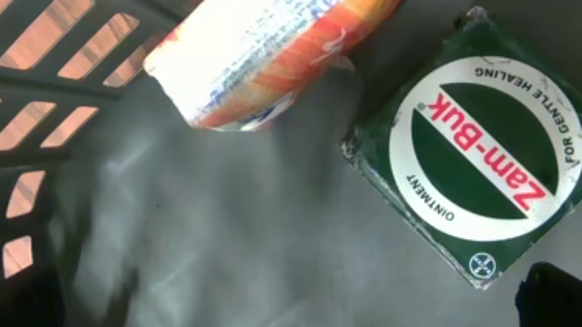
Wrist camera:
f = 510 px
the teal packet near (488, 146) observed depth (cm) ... 15.2
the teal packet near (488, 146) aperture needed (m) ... 0.062
